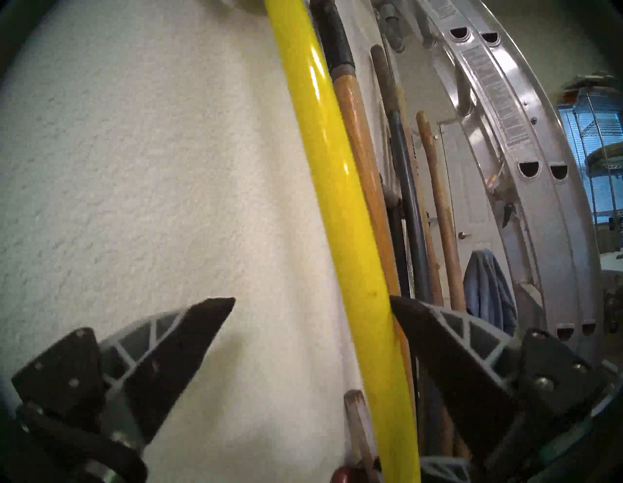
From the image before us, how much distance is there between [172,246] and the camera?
0.13m

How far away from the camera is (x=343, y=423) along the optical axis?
284mm

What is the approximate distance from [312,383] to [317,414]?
40 millimetres

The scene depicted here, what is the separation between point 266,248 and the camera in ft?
0.66

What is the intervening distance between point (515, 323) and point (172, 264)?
3.480 ft

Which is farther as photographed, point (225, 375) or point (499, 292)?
point (499, 292)

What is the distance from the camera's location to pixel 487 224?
2.28 metres

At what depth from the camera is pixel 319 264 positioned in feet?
0.90

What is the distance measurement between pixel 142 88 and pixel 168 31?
5.5 cm

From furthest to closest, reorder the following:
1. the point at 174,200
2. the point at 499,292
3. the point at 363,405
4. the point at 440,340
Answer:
1. the point at 499,292
2. the point at 363,405
3. the point at 174,200
4. the point at 440,340

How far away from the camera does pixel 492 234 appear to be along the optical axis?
2.25 metres

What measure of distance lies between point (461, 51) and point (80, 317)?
0.64 meters

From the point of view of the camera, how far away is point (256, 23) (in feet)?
0.69

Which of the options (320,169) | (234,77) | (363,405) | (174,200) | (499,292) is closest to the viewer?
(320,169)

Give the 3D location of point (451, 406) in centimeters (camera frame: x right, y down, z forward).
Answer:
(4.6, 5.5, 6.7)

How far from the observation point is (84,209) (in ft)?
0.31

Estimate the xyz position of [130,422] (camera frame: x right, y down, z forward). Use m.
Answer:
(-0.048, 0.049, 0.050)

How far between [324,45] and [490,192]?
0.69m

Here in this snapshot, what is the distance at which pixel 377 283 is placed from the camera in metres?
0.11

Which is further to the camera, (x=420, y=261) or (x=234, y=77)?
(x=420, y=261)

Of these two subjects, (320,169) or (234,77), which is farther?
(234,77)

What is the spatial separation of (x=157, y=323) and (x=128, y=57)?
0.15 m

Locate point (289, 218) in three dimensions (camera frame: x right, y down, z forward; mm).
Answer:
(-20, -21, 231)
